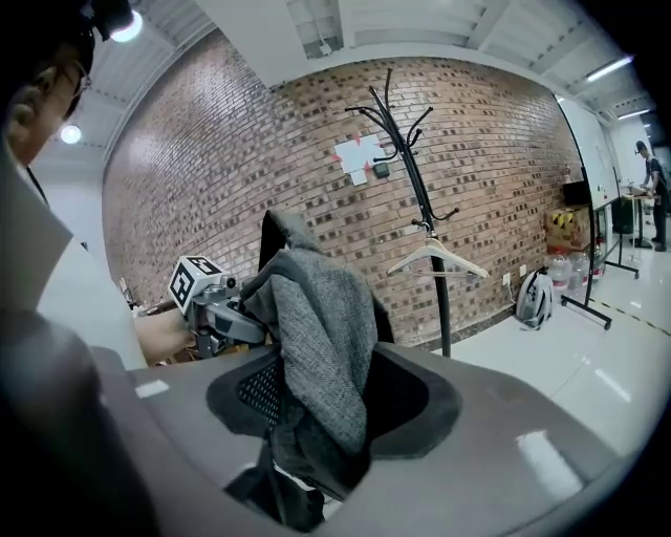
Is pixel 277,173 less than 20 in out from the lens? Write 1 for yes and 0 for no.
0
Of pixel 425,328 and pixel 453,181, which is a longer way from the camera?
Pixel 425,328
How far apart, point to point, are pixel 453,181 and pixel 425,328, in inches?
Roughly 43.8 in
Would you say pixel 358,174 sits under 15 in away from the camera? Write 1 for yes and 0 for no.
0
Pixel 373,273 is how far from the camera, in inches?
Roughly 42.0 in
